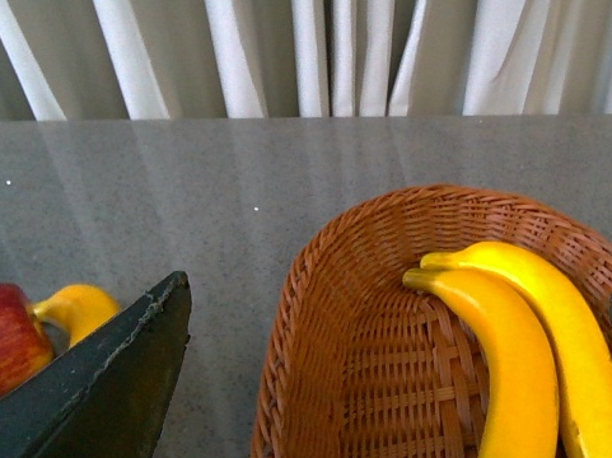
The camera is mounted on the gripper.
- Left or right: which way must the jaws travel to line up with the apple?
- Left, judging by the image.
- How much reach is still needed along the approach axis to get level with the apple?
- Looks like 0.138 m.
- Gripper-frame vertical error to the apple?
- Go 0.177 m down.
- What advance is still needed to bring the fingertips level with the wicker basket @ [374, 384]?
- It's 0.139 m.
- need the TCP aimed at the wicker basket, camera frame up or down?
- Down, in the image.
